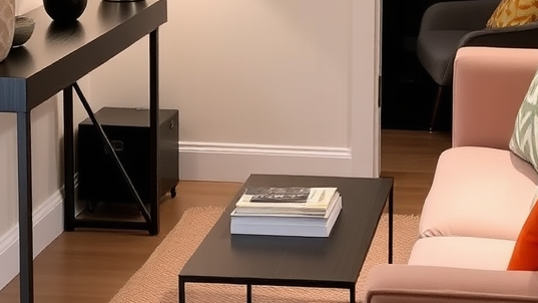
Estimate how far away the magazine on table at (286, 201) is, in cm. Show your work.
Opposite edges: (239, 199), (335, 202)
Real size ~ 22.0 cm
Size in pixels = sqrt((335 - 239)**2 + (202 - 199)**2) = 96 px
Focal length ~ 1360 px
Depth = focal length * real size / size in pixels = 1360 * 22.0 / 96 = 311.7 cm
